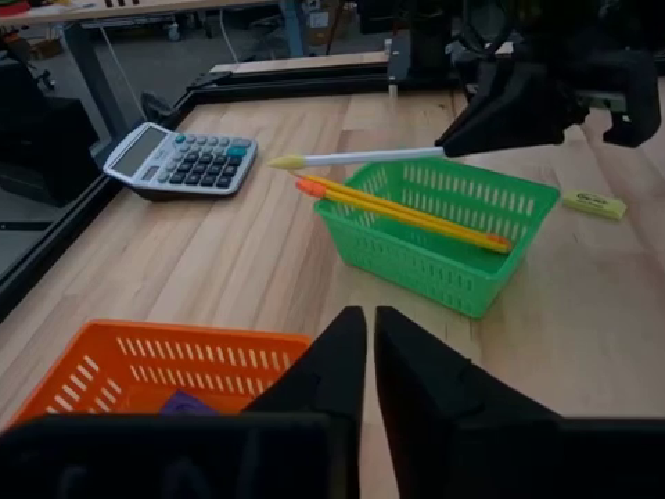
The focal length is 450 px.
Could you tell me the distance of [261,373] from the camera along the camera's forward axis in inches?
10.69

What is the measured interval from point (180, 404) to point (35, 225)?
2.29m

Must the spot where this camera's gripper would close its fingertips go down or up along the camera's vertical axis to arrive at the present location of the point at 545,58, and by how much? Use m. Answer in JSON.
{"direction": "up", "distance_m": 0.149}

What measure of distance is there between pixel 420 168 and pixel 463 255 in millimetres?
80

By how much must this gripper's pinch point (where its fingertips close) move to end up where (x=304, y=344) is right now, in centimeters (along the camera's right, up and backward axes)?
(-2.6, -3.3, -14.1)

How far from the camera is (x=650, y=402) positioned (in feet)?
0.84

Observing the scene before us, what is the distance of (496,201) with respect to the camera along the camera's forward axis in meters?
0.35

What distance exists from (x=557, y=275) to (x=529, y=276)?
21 millimetres

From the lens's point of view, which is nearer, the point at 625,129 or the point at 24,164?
the point at 625,129

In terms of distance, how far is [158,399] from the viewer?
29.5 centimetres

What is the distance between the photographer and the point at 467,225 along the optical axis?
369 mm

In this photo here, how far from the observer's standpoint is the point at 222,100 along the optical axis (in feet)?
2.31

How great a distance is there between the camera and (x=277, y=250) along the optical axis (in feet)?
1.33

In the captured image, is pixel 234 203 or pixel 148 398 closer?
pixel 148 398

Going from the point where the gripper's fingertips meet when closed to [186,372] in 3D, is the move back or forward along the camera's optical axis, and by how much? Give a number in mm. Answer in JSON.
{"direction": "forward", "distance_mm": 176}

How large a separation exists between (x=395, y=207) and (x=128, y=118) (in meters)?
2.97

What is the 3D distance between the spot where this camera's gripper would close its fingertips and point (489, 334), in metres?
0.22

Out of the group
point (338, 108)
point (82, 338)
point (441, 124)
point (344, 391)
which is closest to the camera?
point (344, 391)

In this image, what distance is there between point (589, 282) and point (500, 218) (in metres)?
0.08

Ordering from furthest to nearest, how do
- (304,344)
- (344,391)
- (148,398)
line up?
(148,398), (304,344), (344,391)

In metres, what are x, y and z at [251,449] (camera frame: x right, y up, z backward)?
(-0.006, -0.016, -0.035)

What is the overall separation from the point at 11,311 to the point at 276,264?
23.2 cm

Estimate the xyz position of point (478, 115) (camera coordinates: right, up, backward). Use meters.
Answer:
(0.105, 0.096, -0.322)

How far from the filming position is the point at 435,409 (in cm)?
6.3

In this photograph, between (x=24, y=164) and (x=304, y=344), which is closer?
(x=304, y=344)

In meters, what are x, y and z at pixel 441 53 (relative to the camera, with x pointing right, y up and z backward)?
(0.151, 0.272, -0.623)

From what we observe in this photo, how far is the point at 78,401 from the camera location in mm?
270
